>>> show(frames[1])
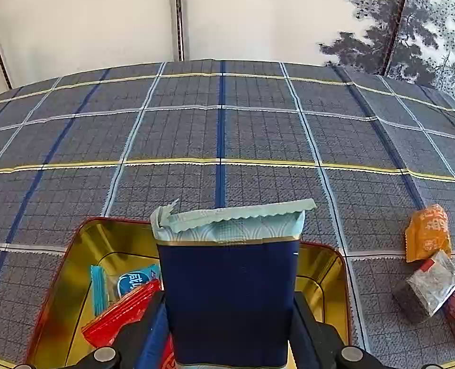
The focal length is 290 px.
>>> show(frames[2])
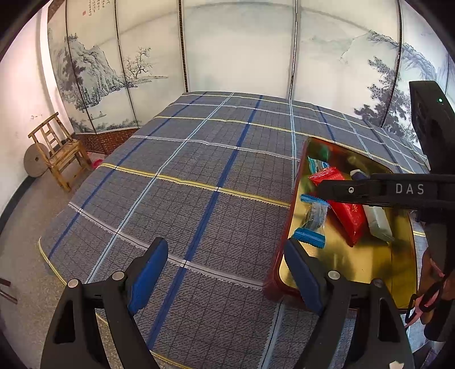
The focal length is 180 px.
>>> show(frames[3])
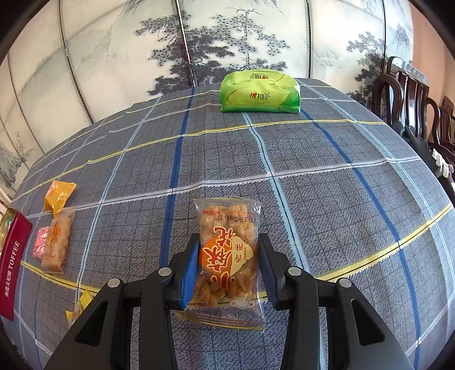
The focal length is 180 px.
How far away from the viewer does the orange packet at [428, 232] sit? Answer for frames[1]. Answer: The camera is 20.9cm from the orange packet at [428, 232].
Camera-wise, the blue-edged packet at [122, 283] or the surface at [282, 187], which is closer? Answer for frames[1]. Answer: The closer one is the blue-edged packet at [122, 283].
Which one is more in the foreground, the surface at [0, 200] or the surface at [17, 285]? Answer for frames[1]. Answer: The nearer one is the surface at [17, 285].
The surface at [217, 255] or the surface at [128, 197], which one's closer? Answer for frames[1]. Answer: The surface at [217, 255] is closer.
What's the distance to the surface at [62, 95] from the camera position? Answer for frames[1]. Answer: About 42.5cm.
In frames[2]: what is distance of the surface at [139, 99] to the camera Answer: The surface at [139, 99] sits about 90.3cm away.
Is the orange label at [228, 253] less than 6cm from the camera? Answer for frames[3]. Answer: no
